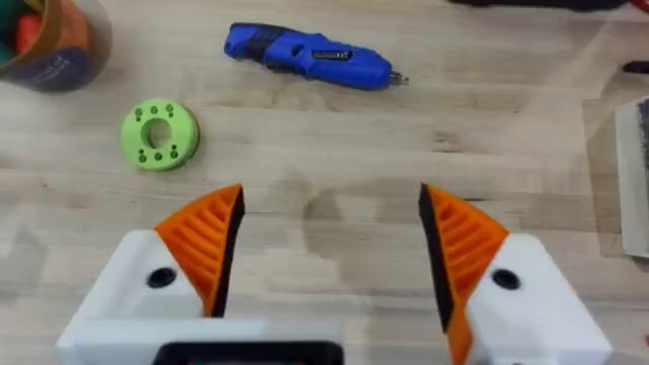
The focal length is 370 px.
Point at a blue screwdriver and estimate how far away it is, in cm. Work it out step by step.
Location: (296, 52)
Opposite edges: (227, 37), (400, 74)
Size in pixels = sqrt((400 - 227)**2 + (74 - 37)**2) = 177 px
Actual size ~ 22.0 cm
Depth = focal length * actual size / size in pixels = 370 * 22.0 / 177 = 46.0 cm
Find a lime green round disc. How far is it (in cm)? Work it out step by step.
Location: (163, 157)
Opposite edges: (122, 134), (198, 134)
Size in pixels = 198 - 122 = 76 px
Actual size ~ 9.1 cm
Depth = focal length * actual size / size in pixels = 370 * 9.1 / 76 = 44.3 cm
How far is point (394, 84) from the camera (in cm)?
47.8
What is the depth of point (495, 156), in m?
0.471
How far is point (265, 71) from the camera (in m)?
0.479
